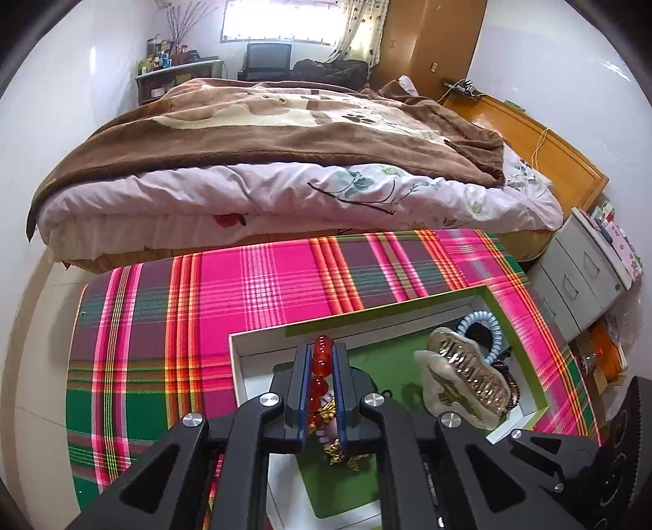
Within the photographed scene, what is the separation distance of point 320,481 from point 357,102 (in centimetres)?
161.4

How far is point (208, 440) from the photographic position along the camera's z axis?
2.51 inches

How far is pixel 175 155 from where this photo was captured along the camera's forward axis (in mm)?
403

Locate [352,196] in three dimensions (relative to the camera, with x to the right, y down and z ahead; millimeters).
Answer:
(58, -176, 475)

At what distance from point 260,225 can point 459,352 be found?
42.6cm

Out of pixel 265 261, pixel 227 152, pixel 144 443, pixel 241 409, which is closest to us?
pixel 241 409

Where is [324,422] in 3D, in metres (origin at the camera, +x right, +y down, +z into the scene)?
(0.001, 0.085, 0.140)

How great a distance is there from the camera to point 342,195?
0.471 meters

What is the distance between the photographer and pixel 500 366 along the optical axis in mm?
168

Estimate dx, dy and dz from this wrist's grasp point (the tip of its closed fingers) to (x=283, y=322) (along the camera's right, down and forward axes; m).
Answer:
(-0.032, -0.005, 0.070)

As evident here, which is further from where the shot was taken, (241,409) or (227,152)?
(227,152)

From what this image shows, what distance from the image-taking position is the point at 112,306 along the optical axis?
17.4 cm

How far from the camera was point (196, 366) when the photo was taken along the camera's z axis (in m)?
0.163

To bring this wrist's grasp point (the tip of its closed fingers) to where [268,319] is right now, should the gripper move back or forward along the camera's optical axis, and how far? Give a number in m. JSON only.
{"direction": "forward", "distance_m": 0.070}

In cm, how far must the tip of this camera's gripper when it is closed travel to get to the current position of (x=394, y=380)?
8.5

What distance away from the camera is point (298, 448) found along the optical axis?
6.7cm

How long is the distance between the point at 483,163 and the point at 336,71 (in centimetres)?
167.5

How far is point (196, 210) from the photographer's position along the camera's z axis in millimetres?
423

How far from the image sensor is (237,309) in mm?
200

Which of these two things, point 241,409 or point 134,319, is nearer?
point 241,409

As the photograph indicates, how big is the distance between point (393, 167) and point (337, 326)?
49.4 cm

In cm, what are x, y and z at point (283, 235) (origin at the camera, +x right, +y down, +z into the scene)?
(-8.1, -10.1, 49.9)

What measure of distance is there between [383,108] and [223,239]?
124.6 centimetres

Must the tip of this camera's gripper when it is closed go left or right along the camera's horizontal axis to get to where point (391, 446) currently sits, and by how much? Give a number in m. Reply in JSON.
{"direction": "right", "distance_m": 0.019}

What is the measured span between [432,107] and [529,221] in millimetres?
1042

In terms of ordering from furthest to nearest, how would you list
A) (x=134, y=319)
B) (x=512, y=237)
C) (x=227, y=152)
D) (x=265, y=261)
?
(x=512, y=237)
(x=227, y=152)
(x=265, y=261)
(x=134, y=319)

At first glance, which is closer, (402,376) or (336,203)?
(402,376)
